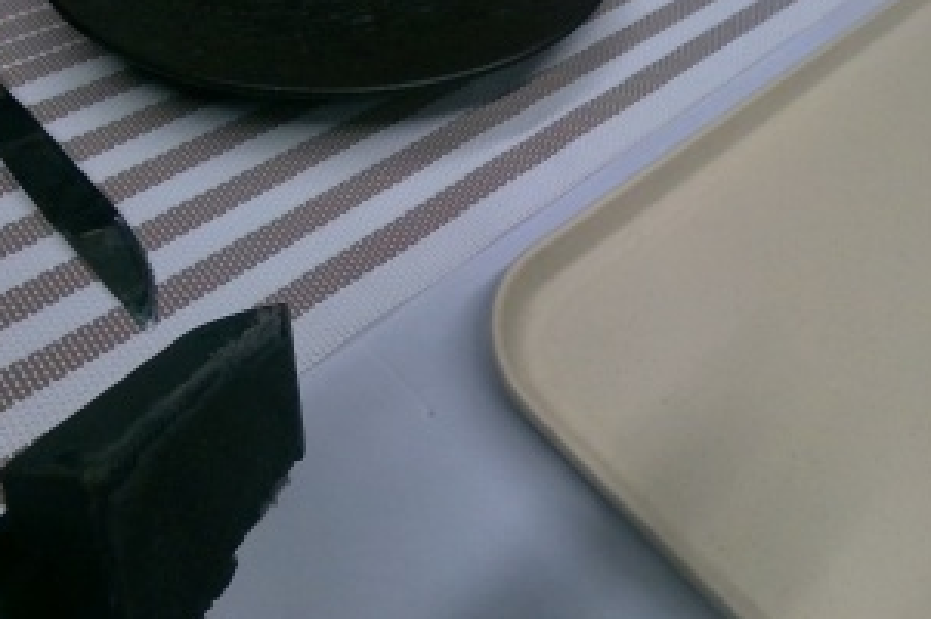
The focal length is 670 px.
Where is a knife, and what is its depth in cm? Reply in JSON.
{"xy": [81, 215], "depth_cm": 18.8}
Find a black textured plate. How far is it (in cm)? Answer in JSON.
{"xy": [289, 4], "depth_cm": 24.3}
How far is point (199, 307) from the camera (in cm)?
17.8
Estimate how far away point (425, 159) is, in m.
0.218
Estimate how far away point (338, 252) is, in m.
0.193
